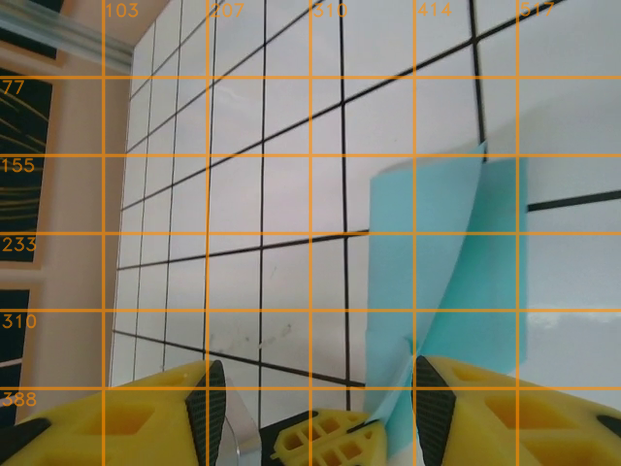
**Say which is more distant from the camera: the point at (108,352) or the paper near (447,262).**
The point at (108,352).

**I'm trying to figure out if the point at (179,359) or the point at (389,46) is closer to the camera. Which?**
The point at (389,46).

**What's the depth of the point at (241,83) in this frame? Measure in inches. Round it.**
16 in.

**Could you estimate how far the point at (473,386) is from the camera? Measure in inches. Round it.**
3 in.

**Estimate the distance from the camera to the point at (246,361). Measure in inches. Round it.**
14 in.

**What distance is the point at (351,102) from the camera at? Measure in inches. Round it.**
11 in.

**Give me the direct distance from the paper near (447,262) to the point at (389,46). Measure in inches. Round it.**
6 in.

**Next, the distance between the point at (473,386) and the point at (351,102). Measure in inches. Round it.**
10 in.

